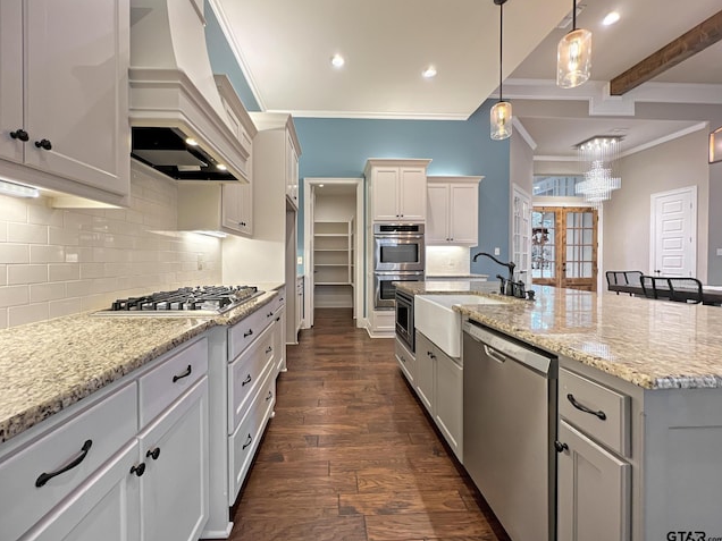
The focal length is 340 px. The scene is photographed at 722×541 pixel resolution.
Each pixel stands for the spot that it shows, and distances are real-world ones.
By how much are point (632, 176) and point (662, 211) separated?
1180 mm

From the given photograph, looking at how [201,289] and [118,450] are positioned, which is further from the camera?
[201,289]

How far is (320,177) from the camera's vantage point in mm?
5413

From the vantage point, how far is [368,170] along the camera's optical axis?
519 cm

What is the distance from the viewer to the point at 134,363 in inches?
31.9

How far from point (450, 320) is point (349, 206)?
6.07m

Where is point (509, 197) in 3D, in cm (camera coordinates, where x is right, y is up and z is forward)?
(249, 122, 570)

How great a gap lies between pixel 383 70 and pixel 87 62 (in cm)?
382

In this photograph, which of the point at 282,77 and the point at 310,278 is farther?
the point at 310,278

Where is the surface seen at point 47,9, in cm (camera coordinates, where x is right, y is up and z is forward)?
(-82, 68, 88)

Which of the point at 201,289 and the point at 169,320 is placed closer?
the point at 169,320

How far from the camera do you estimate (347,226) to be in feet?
25.0

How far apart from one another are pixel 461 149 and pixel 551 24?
234 centimetres

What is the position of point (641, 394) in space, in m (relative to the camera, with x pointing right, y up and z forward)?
(0.62, -0.27, 0.75)

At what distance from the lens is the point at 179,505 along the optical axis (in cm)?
108

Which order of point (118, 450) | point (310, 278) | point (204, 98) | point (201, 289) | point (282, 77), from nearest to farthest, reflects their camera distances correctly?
point (118, 450) < point (204, 98) < point (201, 289) < point (282, 77) < point (310, 278)

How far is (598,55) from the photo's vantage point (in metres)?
4.51

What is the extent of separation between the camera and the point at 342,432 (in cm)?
223

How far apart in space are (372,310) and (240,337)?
3.49 m

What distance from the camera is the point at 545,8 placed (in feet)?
10.0

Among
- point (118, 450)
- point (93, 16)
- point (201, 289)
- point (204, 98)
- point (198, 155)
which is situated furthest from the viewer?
point (201, 289)

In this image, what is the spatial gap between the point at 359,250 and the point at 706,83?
6213mm

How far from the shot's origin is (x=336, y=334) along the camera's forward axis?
199 inches
